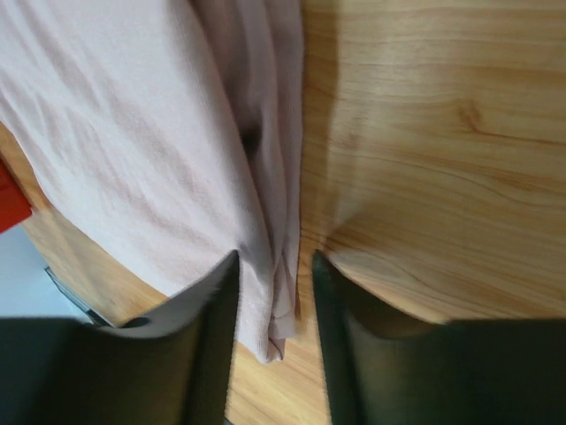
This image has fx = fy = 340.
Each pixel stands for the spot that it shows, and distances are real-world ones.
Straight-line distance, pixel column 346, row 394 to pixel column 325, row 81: 87 mm.
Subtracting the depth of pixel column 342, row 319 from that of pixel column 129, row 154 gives 86 mm.
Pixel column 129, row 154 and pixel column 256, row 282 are 87 mm apart.
